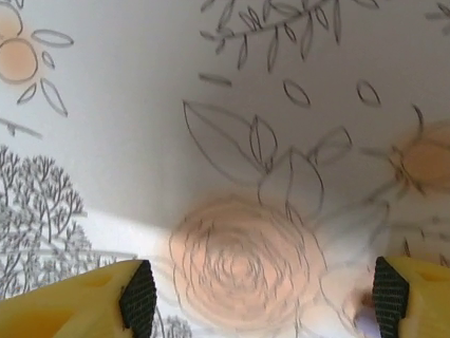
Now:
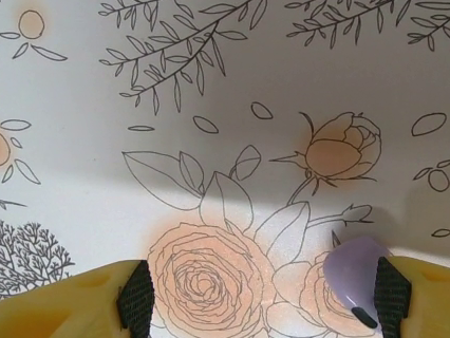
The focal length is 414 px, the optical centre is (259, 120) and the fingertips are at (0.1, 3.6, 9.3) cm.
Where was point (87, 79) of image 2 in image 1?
[162, 5]
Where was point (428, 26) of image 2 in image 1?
out of view
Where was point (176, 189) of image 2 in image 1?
[238, 158]
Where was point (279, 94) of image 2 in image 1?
[395, 80]
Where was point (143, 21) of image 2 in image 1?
out of view
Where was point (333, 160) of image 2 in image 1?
[432, 166]
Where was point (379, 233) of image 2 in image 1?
out of view
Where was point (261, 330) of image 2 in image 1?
[290, 325]
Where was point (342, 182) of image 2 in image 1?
[434, 192]
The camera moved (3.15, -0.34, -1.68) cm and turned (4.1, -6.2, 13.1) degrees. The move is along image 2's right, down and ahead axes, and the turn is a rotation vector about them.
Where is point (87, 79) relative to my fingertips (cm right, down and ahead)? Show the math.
In image 1: (162, 5)
Lens distortion: small
Without the rotation = (162, 5) rotated by (-4.1, 6.2, -13.1) degrees = (190, 57)
Parallax in x = 190 - 87 = 103 px
Pixels from centre = 190 - 259 = -69 px
Depth = (focal length · move right - pixels from centre · move ahead) / parallax = (414 · 3.15 - (-69) · (-1.68)) / 103 = (1304.1 - 115.92) / 103 = 1188.18 / 103 = 11.5 cm
Right of the camera = (x - centre x) · depth / focal length = (87 - 259) · 11.5 / 414 = -4.8 cm
Down from the camera = (y - centre y) · depth / focal length = (79 - 120) · 11.5 / 414 = -1.1 cm
Offset = (right, down, depth) - fingertips = (-4.8, -1.1, 11.5) - (0.1, 3.6, 9.3) = (-4.9, -4.7, 2.2) cm
Between the fingers? no
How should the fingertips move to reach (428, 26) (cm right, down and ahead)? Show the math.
In image 1: out of view, so can't triangulate
Estimated depth ≈ 9.1 cm
Right of the camera = (x - centre x) · depth / focal length = (428 - 259) · 9.1 / 414 = 3.7 cm
Down from the camera = (y - centre y) · depth / focal length = (26 - 120) · 9.1 / 414 = -2.1 cm
Offset = (right, down, depth) - fingertips = (3.7, -2.1, 9.1) - (0.1, 3.6, 9.3) = (3.6, -5.7, -0.2) cm
Between the fingers? no
